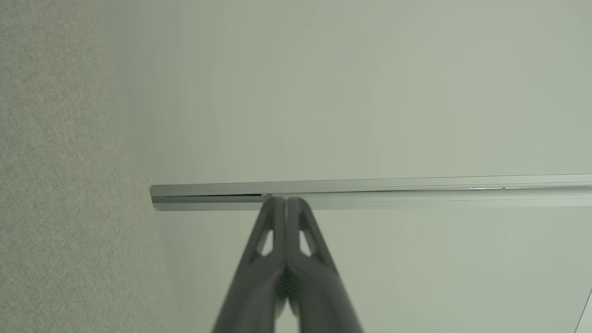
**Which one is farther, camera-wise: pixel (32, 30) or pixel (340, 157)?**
Pixel (340, 157) is further away.

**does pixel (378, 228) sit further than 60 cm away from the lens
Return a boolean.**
True

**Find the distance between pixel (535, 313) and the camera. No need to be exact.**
Around 89 cm.

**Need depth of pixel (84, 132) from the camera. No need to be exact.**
Roughly 28 cm from the viewpoint.

